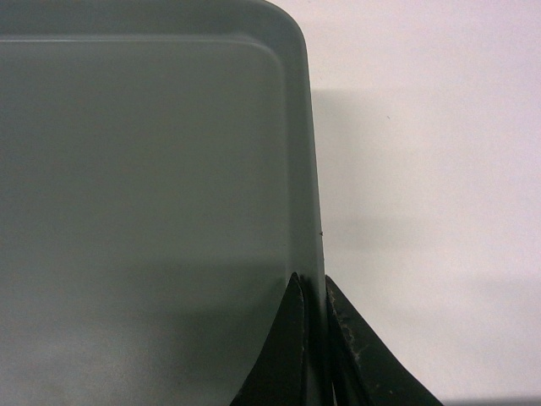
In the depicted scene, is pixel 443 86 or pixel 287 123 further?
pixel 443 86

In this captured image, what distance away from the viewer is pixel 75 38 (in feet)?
0.476

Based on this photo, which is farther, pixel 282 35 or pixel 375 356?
pixel 282 35

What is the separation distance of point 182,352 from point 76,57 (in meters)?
0.127

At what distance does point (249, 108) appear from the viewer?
0.138 metres

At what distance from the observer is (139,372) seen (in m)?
0.094

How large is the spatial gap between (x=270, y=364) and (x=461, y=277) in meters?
0.150

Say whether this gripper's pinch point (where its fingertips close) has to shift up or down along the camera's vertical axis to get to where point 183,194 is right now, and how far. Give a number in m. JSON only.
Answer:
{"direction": "up", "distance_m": 0.028}

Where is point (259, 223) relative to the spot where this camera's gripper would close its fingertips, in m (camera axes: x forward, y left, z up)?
(0.013, 0.014, 0.018)

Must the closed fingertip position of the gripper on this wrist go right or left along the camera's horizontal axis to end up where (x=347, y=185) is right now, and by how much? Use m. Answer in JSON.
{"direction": "right", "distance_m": 0.033}

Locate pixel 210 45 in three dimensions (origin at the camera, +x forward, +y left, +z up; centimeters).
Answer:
(14.8, 2.9, 7.2)

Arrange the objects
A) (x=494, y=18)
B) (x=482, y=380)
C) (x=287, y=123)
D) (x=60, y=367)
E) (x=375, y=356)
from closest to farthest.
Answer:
1. (x=375, y=356)
2. (x=60, y=367)
3. (x=287, y=123)
4. (x=482, y=380)
5. (x=494, y=18)

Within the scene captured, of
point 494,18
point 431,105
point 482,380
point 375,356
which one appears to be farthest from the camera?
point 494,18

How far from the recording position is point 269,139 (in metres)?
0.130

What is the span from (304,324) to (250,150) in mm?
73

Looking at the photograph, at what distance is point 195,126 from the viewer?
0.447 ft

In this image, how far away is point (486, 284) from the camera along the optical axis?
17.7 centimetres

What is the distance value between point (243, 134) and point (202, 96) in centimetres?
2.5

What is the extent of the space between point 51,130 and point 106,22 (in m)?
0.051

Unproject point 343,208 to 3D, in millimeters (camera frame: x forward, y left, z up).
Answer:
(194, -39, 0)

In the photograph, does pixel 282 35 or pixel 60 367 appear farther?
pixel 282 35

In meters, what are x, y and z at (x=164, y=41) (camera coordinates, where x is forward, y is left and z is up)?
(0.147, 0.049, 0.073)

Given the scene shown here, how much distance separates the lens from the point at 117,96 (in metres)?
0.136

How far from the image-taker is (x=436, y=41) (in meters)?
0.258

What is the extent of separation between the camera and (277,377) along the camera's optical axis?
0.063 m

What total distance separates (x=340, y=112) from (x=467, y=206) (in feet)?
0.323

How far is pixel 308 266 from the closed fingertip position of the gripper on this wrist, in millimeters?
8
